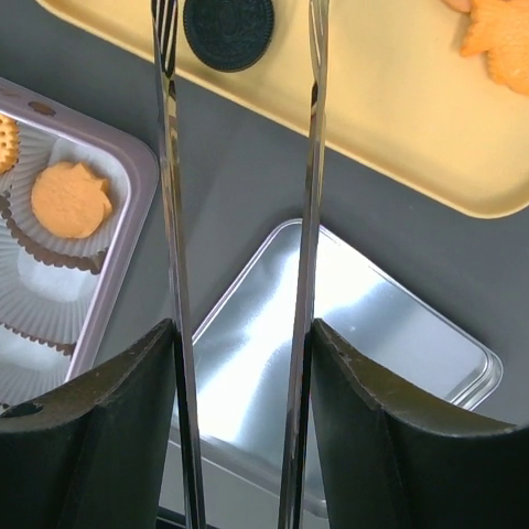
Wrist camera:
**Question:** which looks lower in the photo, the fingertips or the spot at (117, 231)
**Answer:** The fingertips

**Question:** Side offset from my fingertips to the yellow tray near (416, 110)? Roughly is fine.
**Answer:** Right 94mm

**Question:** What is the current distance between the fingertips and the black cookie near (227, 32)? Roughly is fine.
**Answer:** About 152mm

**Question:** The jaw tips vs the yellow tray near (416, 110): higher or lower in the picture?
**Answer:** Lower

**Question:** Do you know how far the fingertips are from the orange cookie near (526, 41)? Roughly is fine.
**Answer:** About 199mm

